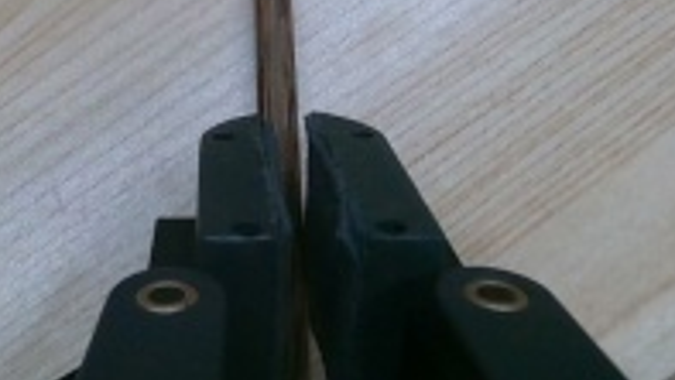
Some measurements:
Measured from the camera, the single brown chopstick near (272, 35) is 12.3 centimetres away.
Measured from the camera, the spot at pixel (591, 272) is 11.6 centimetres away.
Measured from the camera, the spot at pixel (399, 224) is 7.9 centimetres away.
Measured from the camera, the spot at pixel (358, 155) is 9.0 centimetres away.
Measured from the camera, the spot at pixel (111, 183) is 11.3 centimetres away.
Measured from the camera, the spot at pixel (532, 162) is 12.0 centimetres away.
